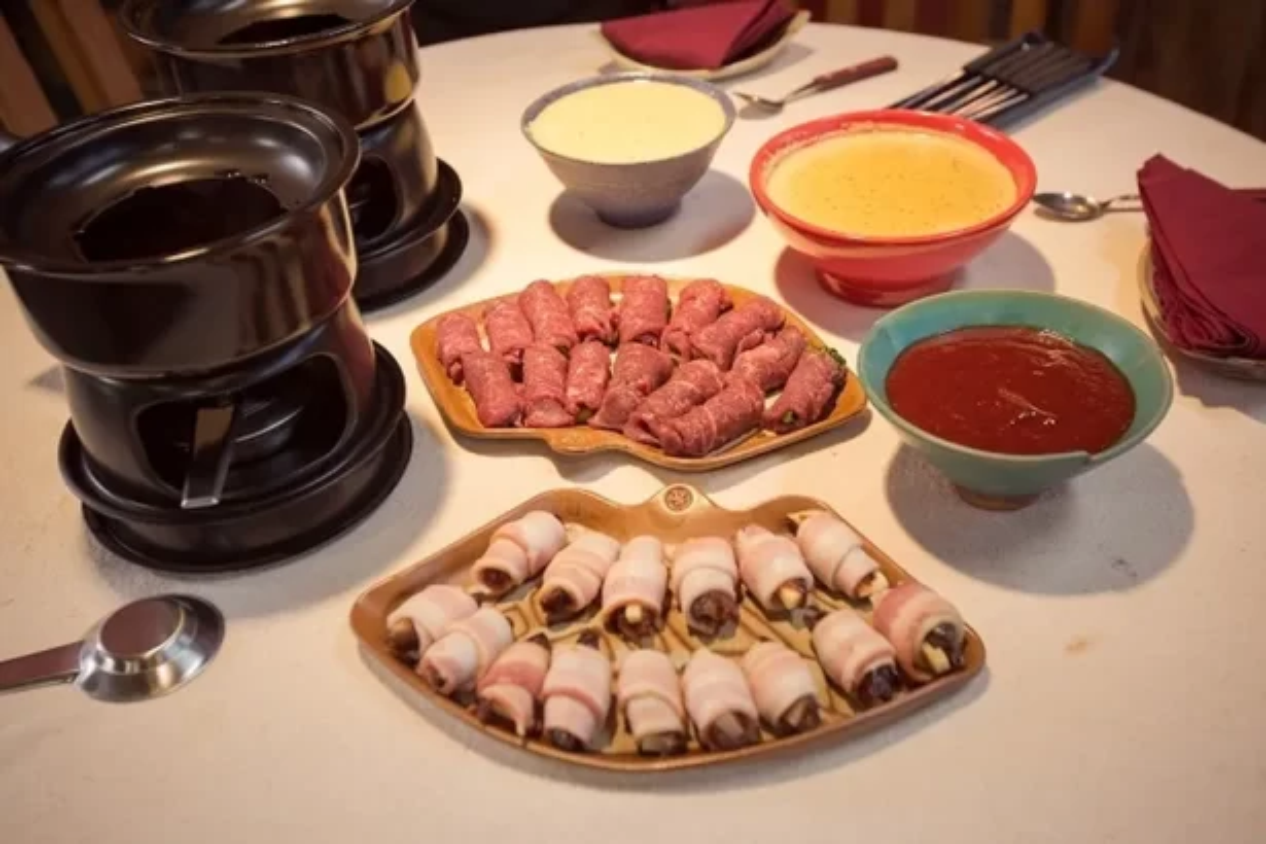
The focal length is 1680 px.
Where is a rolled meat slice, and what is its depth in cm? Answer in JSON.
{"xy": [577, 694], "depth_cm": 72.5}
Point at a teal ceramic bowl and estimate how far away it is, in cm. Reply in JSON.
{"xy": [1017, 311], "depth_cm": 84.7}
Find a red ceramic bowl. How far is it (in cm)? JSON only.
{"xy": [890, 254], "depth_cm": 90.2}
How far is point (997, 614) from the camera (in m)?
0.77
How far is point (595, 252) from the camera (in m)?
1.04
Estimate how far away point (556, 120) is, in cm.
106.6
